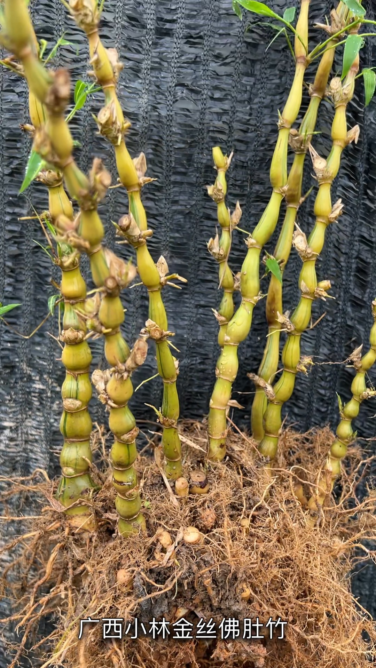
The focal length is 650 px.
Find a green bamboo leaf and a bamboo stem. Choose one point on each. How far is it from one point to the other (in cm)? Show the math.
Green bamboo leaf: pixel (350, 52), depth ~ 58.9 cm
Bamboo stem: pixel (73, 359), depth ~ 63.9 cm
Offset in the image plane ~ 38.5 cm
Depth offset = 63.9 - 58.9 = 5.0 cm
Total distance = sqrt(offset in the image plane**2 + depth offset**2) = sqrt(38.5**2 + 5.0**2) = 38.8 cm
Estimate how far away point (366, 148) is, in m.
0.745
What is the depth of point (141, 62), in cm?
73.7
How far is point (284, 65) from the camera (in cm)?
73.1
